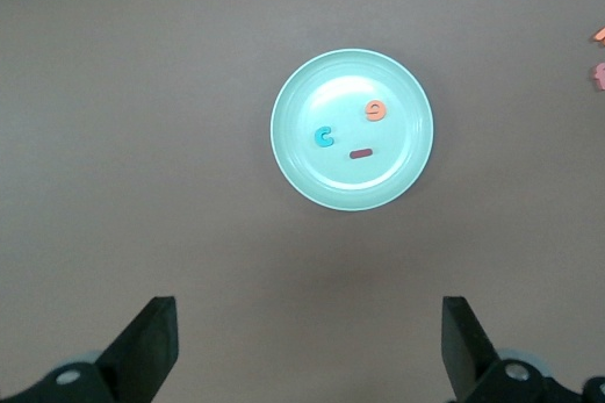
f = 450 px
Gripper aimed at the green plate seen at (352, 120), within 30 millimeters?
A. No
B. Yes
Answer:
A
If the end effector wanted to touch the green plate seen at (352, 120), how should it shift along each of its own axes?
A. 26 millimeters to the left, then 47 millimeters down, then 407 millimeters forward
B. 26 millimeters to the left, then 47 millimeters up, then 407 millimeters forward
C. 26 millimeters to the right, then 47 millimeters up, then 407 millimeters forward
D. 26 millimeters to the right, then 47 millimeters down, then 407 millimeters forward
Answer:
C
